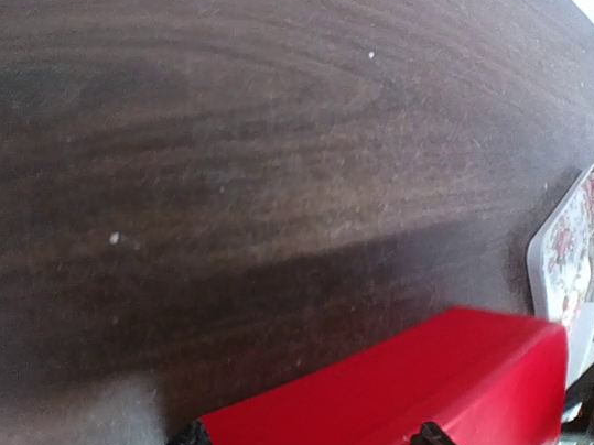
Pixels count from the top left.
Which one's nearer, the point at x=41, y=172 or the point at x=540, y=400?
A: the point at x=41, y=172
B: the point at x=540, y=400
A
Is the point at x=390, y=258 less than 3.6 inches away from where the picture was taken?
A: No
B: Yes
A
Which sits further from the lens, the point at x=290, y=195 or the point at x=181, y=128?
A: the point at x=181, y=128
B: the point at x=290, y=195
B
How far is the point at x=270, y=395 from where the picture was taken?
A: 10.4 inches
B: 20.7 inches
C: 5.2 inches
C
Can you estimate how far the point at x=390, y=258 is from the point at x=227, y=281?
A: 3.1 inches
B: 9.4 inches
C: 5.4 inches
A
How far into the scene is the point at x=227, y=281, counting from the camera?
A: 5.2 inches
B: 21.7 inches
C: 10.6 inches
A
